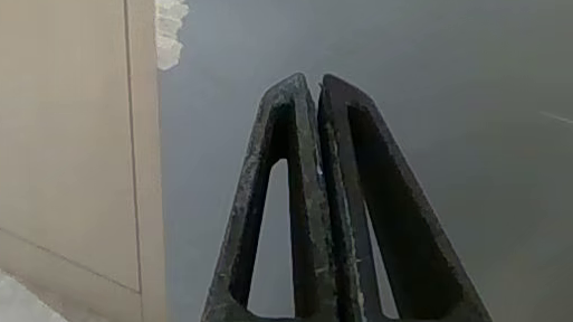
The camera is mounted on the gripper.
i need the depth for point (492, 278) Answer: Approximately 752 mm.
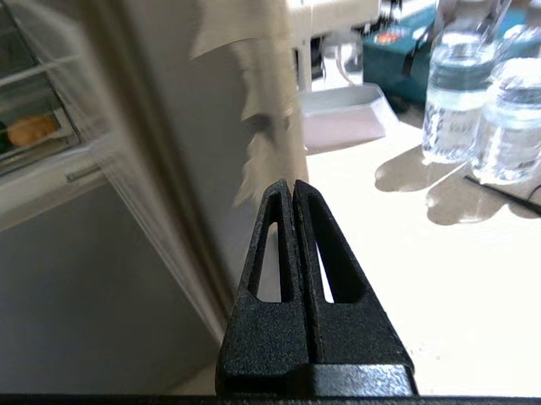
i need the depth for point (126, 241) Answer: Approximately 804 mm.
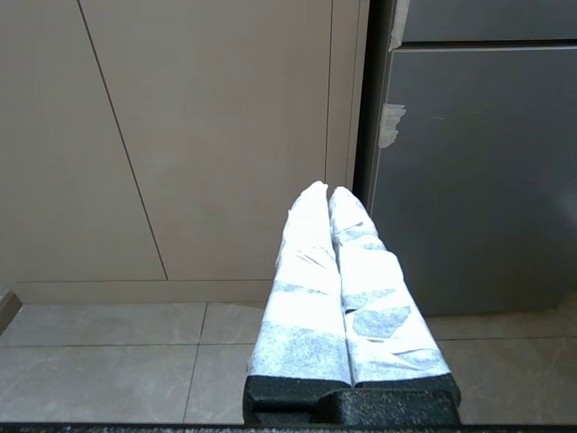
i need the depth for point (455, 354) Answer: Approximately 1093 mm.
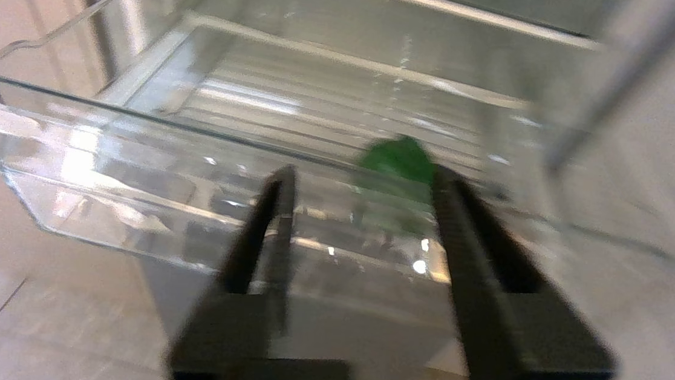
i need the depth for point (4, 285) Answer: Approximately 1095 mm.
